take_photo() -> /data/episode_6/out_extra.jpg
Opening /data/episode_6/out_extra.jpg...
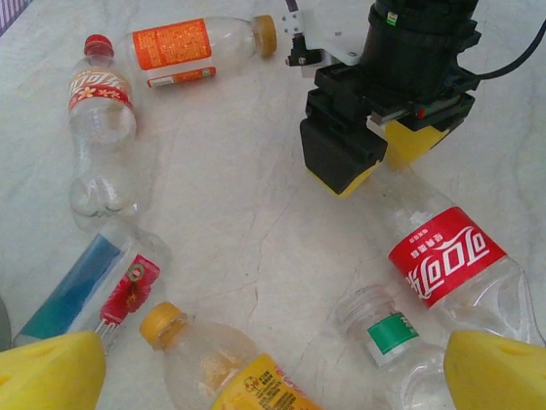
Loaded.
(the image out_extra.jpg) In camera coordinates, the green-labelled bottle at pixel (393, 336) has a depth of 24.4 cm.
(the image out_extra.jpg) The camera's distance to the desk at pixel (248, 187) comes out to 36.3 cm.
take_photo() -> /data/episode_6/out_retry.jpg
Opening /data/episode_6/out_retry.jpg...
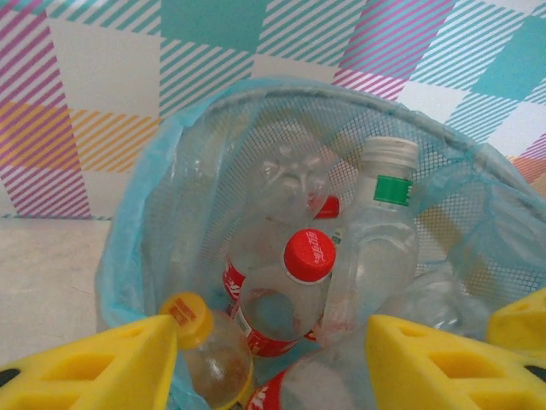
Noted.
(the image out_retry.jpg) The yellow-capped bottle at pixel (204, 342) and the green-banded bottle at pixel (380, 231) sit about 13.7 cm from each other.
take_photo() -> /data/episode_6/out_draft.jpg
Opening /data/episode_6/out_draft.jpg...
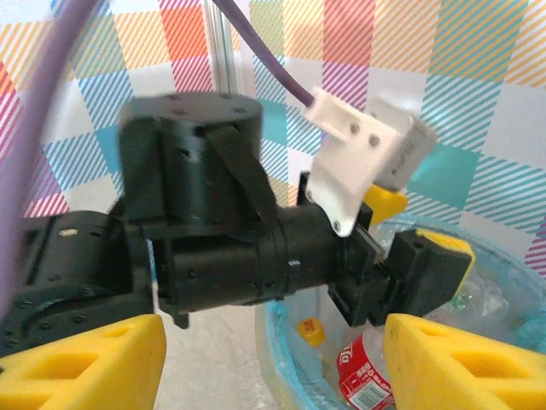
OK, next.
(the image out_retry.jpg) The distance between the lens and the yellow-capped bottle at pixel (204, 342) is 19.6 cm.
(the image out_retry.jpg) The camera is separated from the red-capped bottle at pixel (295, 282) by 21.1 cm.
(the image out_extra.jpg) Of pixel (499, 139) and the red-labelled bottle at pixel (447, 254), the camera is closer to the red-labelled bottle at pixel (447, 254).
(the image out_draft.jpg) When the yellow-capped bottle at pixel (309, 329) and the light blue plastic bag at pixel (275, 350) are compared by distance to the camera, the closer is the light blue plastic bag.
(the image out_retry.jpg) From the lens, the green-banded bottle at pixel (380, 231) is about 23.5 cm away.
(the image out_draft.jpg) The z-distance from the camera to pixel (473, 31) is 38.0 cm.
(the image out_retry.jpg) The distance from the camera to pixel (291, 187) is 25.4 cm.
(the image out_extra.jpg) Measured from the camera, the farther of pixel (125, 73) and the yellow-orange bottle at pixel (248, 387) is pixel (125, 73).
